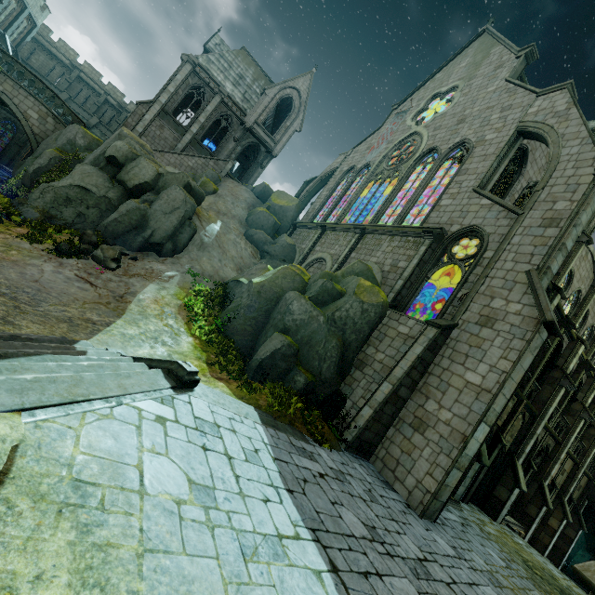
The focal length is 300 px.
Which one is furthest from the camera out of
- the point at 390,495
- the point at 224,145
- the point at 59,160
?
the point at 224,145

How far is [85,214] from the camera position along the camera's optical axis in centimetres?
1605

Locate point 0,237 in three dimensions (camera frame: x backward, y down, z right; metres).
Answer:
(-11.64, -2.35, -11.62)

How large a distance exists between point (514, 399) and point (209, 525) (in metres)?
18.7

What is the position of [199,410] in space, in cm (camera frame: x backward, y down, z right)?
(-643, 244, -212)

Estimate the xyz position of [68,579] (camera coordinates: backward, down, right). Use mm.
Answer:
(-2385, 2262, -1837)

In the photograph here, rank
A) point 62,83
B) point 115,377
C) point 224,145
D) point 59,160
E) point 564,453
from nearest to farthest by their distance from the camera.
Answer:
point 115,377
point 59,160
point 564,453
point 224,145
point 62,83

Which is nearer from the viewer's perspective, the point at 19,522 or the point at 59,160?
the point at 19,522

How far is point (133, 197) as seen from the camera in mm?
16906

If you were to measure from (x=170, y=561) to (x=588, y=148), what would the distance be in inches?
717

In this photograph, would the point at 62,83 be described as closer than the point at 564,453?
No

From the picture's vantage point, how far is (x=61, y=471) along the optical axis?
3172mm

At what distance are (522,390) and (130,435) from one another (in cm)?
1999

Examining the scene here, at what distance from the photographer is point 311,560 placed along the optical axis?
173 inches

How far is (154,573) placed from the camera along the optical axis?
9.33ft

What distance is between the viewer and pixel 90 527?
112 inches

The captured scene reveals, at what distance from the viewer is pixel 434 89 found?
80.7ft

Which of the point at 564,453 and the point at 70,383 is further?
the point at 564,453

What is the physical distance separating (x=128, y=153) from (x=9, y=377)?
1682 cm

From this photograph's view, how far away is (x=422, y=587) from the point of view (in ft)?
18.6

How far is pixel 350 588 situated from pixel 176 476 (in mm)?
3059

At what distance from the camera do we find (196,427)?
18.8 feet

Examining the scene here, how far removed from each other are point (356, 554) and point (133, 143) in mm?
22588
